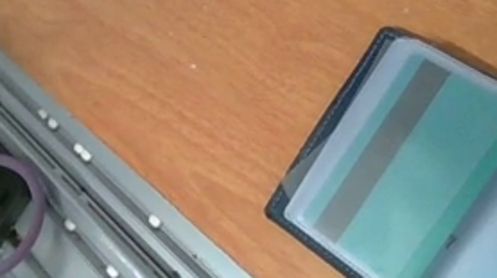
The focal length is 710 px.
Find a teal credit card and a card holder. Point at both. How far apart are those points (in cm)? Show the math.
Teal credit card: pixel (440, 133), depth: about 28.2 cm
Card holder: pixel (476, 205), depth: about 27.0 cm
Offset in the image plane: about 2.9 cm
Depth offset = 28.2 - 27.0 = 1.2 cm
Total distance = sqrt(offset in the image plane^2 + depth offset^2) = sqrt(2.9^2 + 1.2^2) = 3.1 cm
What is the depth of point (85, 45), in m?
0.440
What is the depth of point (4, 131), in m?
0.457
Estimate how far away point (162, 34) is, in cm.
40.6
